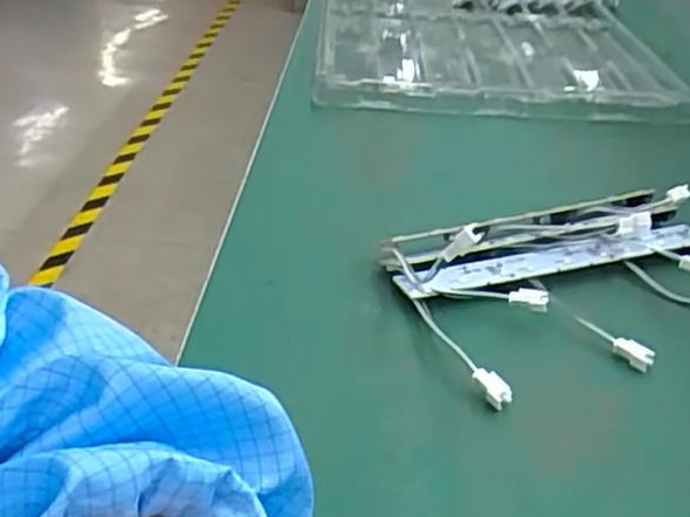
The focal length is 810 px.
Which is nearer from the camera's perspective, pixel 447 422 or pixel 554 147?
pixel 447 422

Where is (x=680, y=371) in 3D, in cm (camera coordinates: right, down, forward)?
(16.5, 5.5, 38.4)

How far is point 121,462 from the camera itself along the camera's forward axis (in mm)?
196

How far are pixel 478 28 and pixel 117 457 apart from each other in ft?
2.48

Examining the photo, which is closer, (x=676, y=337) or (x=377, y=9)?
(x=676, y=337)

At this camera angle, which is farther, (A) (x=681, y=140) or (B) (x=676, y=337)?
(A) (x=681, y=140)

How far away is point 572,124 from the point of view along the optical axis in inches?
25.84

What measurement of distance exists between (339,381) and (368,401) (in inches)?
0.90

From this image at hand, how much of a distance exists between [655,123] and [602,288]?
281 millimetres

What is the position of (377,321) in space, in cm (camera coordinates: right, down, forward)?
(1.6, 3.2, 40.8)

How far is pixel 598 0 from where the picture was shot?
37.62 inches

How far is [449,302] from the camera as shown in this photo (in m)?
0.41

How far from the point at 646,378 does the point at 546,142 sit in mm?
327

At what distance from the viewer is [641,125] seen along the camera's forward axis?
2.154 feet

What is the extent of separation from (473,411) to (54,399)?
0.19 m

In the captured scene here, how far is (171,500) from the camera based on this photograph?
0.21 m

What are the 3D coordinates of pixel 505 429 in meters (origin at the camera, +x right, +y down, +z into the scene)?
(0.070, 0.074, 0.342)

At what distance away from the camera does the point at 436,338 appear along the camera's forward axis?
386 millimetres

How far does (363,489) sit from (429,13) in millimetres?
664

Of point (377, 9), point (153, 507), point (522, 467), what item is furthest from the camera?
point (377, 9)

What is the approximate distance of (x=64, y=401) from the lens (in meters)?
0.22

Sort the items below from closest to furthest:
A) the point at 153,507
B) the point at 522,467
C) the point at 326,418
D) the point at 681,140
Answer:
the point at 153,507 → the point at 522,467 → the point at 326,418 → the point at 681,140

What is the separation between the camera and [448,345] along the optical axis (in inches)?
14.95
